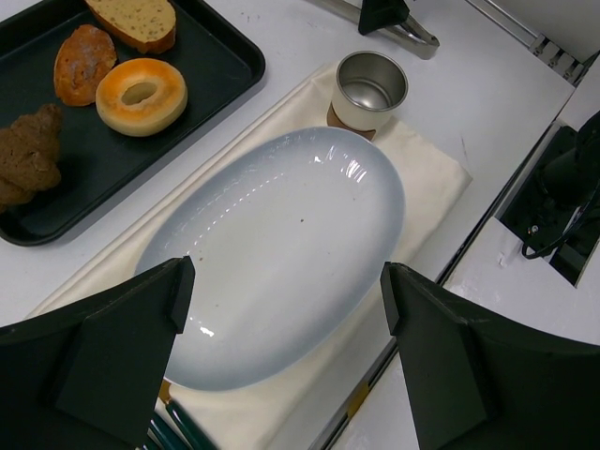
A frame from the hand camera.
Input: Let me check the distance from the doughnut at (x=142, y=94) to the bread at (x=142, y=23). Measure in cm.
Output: About 9.8cm, straight-line.
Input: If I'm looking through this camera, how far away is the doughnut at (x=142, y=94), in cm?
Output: Maybe 40.4cm.
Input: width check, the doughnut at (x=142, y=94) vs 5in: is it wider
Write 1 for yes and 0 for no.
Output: 0
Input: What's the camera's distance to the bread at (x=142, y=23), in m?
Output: About 0.432m.
